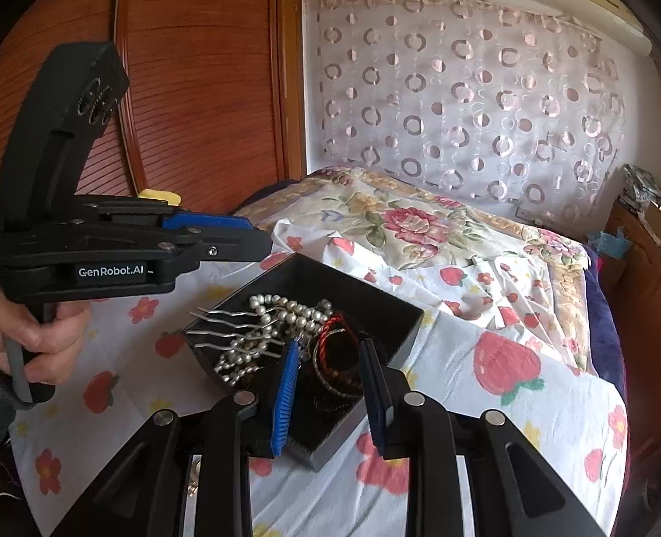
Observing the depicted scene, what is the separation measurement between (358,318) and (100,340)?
29.9 centimetres

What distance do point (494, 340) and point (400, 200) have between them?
0.991 metres

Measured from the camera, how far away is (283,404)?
78mm

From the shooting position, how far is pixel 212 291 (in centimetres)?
29.2

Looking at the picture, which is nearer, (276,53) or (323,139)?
(276,53)

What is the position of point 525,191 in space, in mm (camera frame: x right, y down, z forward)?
(1348, -551, 1451)

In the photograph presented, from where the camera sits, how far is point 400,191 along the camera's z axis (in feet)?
3.935

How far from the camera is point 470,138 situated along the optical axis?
149.4cm

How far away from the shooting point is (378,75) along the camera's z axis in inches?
61.19

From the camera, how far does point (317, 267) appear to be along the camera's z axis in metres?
0.233

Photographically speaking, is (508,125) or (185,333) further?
(508,125)

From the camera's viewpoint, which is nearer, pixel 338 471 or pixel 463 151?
pixel 338 471

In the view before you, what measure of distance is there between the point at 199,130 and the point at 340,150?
144.7 centimetres

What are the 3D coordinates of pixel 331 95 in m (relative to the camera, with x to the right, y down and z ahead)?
(0.011, -1.361, 1.810)

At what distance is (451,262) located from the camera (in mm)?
776

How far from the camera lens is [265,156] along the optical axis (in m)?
1.146

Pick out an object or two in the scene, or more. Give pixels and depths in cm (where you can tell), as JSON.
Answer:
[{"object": "pearl necklace", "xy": [286, 314]}, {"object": "strawberry-and-flower cloth", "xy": [507, 368], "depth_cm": 19.7}, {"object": "black open box", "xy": [400, 325], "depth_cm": 19.5}, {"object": "silver wavy hair comb", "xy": [227, 321], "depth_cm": 20.1}, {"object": "red-brown corded bracelet", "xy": [335, 358]}]

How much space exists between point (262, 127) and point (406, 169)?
3.914ft
